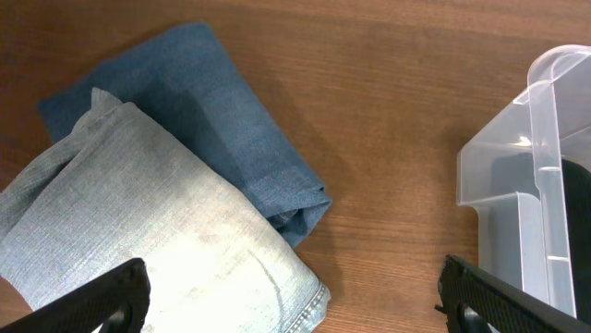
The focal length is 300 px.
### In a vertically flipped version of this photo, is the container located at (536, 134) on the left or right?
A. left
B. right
B

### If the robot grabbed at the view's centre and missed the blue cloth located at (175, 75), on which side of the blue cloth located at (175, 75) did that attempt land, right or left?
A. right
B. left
A

